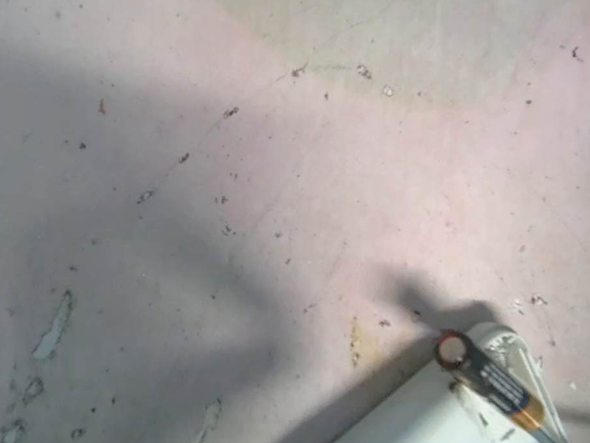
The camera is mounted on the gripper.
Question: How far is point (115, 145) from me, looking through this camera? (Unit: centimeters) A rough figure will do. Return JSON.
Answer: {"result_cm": 10}

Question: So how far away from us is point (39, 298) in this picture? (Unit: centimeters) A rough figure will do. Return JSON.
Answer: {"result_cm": 10}

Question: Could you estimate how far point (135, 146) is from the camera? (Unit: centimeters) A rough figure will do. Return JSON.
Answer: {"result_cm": 11}

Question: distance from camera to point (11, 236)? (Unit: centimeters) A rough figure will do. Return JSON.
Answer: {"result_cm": 9}

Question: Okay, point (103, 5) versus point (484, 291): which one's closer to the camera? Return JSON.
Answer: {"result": "point (103, 5)"}

